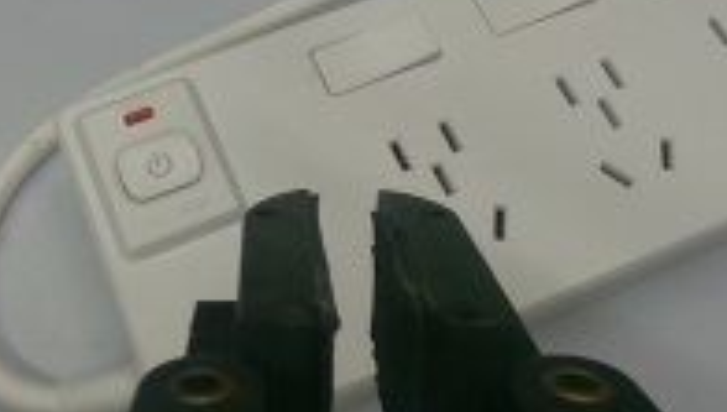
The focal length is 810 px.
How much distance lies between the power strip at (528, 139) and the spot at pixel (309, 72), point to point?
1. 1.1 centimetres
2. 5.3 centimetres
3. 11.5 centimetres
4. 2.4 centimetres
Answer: 2
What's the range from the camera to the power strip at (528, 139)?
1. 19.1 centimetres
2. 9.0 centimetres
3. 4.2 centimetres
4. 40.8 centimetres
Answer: 1
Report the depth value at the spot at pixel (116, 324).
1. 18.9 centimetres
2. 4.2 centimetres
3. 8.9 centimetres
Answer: 1
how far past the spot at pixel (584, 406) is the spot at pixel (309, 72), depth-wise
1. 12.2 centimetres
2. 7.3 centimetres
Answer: 1
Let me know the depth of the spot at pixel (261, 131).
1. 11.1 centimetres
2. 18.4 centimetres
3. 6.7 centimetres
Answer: 2
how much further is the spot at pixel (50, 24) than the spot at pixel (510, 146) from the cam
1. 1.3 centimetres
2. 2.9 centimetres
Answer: 2
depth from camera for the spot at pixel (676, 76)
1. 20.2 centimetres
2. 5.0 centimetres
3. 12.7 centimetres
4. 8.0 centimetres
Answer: 1
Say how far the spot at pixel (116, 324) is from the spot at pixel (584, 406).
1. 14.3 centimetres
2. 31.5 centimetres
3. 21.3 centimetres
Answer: 1
